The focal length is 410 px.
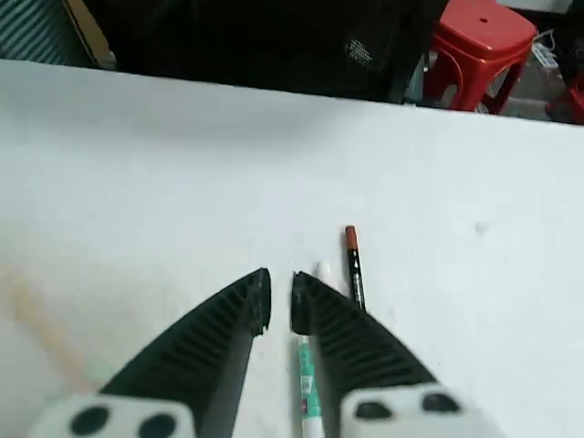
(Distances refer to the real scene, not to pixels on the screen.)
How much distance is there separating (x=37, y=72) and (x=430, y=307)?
47.3 cm

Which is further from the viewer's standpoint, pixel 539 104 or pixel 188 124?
pixel 539 104

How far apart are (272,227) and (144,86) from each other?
0.729ft

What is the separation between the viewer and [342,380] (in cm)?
8.8

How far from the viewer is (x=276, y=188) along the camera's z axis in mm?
392

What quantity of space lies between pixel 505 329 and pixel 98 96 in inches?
17.96

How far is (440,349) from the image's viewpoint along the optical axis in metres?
0.341

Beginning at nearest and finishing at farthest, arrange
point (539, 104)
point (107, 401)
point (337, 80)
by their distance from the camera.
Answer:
1. point (107, 401)
2. point (337, 80)
3. point (539, 104)

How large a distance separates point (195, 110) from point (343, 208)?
18.7 centimetres

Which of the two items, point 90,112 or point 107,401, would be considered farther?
point 90,112

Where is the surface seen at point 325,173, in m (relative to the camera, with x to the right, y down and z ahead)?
(0.025, -0.046, 0.410)

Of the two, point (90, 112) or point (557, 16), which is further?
point (557, 16)

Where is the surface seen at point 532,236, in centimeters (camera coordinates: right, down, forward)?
(23.3, 1.7, 41.5)

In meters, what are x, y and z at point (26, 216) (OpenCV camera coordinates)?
(-0.232, -0.002, 0.349)

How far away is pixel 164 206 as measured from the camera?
36.5 cm

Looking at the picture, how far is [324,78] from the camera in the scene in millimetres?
589

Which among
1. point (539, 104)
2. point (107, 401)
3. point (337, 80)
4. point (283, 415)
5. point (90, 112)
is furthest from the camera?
point (539, 104)

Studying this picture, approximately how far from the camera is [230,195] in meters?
0.381

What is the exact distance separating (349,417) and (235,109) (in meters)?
0.403

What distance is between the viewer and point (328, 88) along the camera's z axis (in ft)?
1.975

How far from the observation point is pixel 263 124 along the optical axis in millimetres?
434

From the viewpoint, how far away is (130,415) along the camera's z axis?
0.240ft
